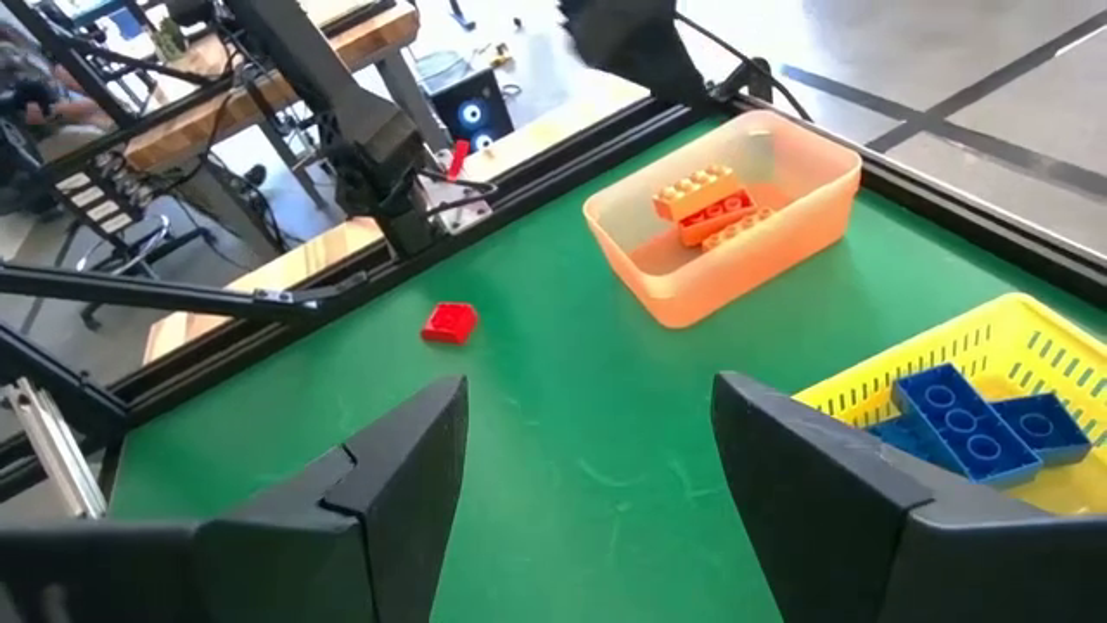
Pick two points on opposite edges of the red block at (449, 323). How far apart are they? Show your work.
Physical size ≈ 4.6 cm
Opposite edges: (426, 323), (476, 323)
Apparent size = 476 − 426 = 50 px
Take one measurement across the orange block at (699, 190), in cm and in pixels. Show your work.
Physical size ≈ 7.0 cm
Opposite edges: (658, 211), (733, 175)
Apparent size = √((733 − 658)² + (211 − 175)²) = 83 px
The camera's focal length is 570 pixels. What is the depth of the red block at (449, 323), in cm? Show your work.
Distance from the camera = focal length × physical size / apparent size = 570 × 4.6 / 50 = 52.4 cm
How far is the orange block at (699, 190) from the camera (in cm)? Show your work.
Distance from the camera = focal length × physical size / apparent size = 570 × 7.0 / 83 = 48.1 cm
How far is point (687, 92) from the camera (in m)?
0.35
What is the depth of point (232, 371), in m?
0.59
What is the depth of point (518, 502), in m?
0.38
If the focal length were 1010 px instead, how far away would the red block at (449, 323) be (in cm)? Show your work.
Distance from the camera = focal length × physical size / apparent size = 1010 × 4.6 / 50 = 92.9 cm
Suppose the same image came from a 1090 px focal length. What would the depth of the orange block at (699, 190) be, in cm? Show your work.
Distance from the camera = focal length × physical size / apparent size = 1090 × 7.0 / 83 = 91.9 cm
